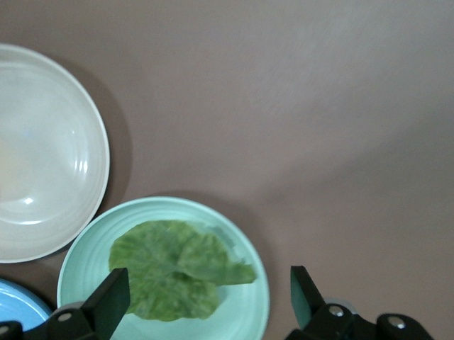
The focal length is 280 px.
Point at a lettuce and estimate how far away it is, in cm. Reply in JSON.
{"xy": [174, 270], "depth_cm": 25.6}
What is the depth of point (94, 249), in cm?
26.5
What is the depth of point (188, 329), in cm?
27.7
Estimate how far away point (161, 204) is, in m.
0.251
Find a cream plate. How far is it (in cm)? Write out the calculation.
Pixel: (42, 155)
Endpoints: (54, 61), (54, 251)
Size in pixels = 251 - 61 = 190 px
Physical size ~ 17.2 cm
Depth = focal length * physical size / size in pixels = 280 * 17.2 / 190 = 25.3 cm
